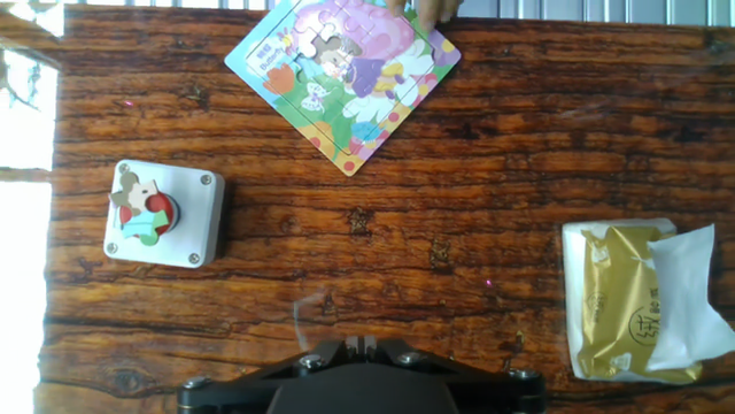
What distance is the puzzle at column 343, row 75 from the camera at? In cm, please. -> 45.2
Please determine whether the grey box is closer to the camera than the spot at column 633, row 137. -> yes
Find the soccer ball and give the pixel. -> no soccer ball visible
